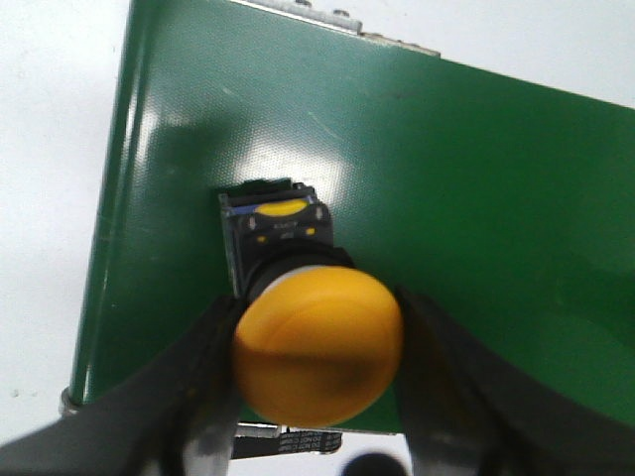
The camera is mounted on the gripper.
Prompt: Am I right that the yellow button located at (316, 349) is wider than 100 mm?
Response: Nope.

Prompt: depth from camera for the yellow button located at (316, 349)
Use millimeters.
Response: 106 mm.

